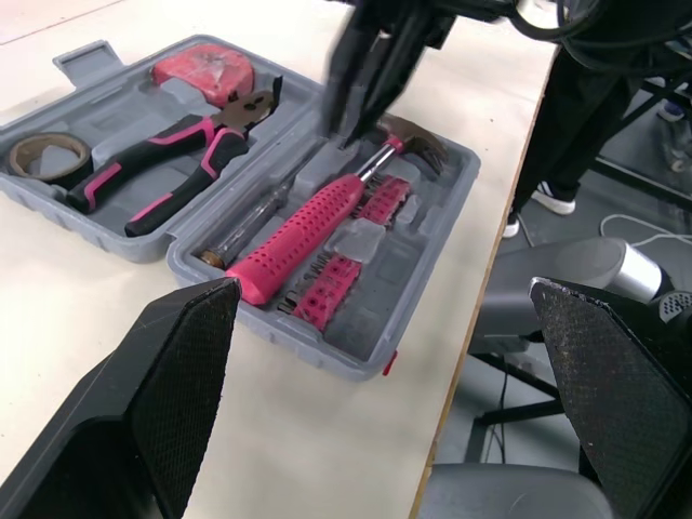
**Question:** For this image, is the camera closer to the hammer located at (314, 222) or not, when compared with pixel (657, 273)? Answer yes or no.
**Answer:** Yes.

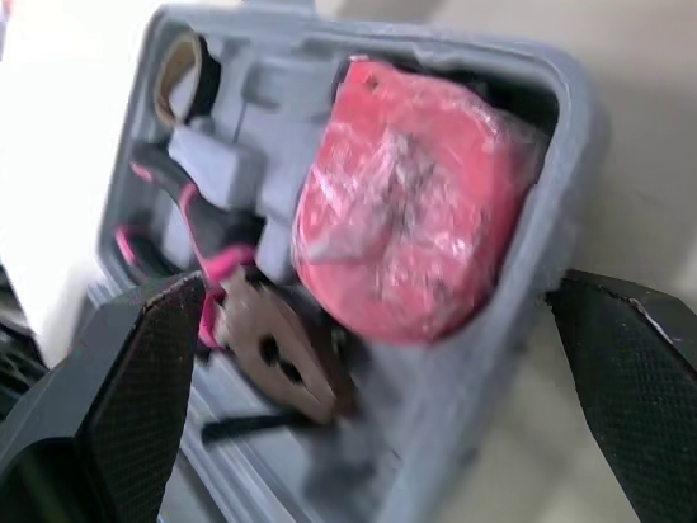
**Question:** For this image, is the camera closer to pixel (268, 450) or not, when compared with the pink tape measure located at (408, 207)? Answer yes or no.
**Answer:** No.

